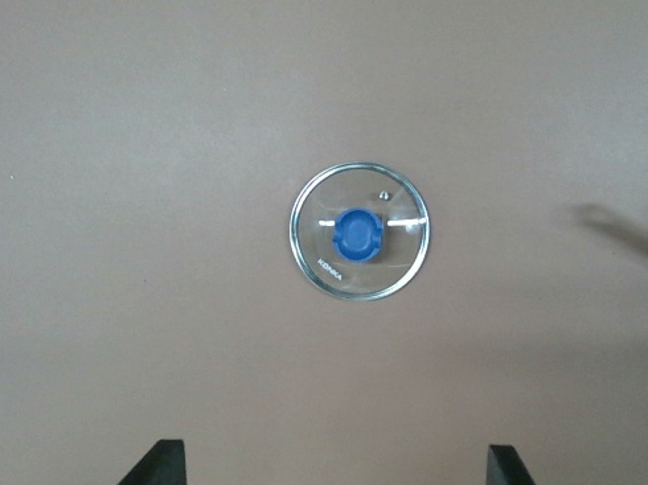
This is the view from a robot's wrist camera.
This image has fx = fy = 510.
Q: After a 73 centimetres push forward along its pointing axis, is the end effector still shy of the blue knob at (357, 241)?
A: No.
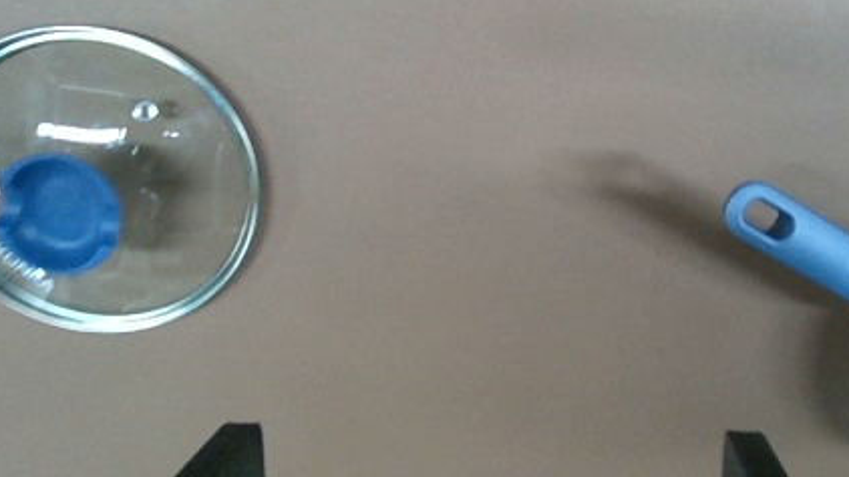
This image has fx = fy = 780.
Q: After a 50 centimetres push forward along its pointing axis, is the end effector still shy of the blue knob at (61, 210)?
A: No.
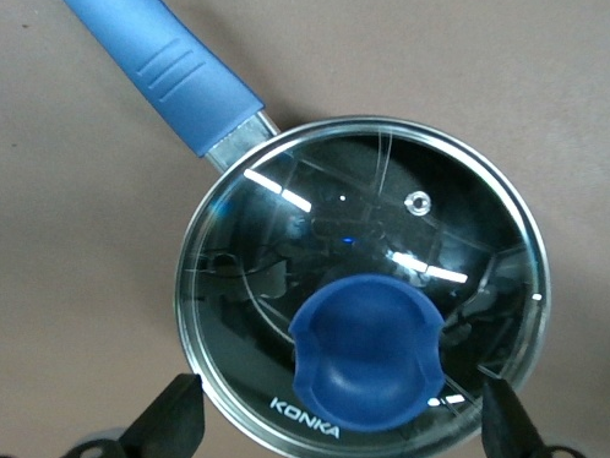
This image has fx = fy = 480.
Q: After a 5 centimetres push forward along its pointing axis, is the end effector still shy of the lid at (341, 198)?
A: Yes.
